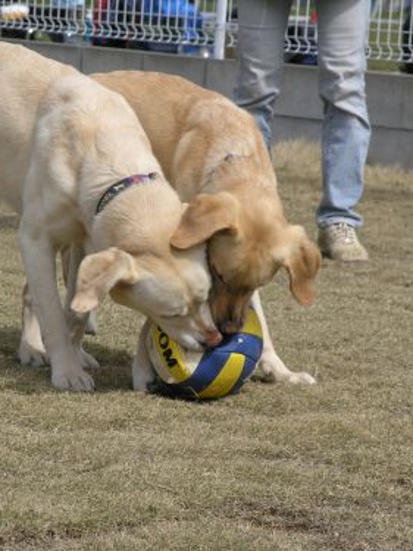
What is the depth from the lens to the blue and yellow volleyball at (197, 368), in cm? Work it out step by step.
Edges: (149, 350), (262, 350)
Actual size parallel to the image plane ≈ 36.3 cm
Size in the image = 262 - 149 = 113 px
Focal length ≈ 2930 px
Depth = focal length * actual size / size in the image = 2930 * 36.3 / 113 = 941.2 cm
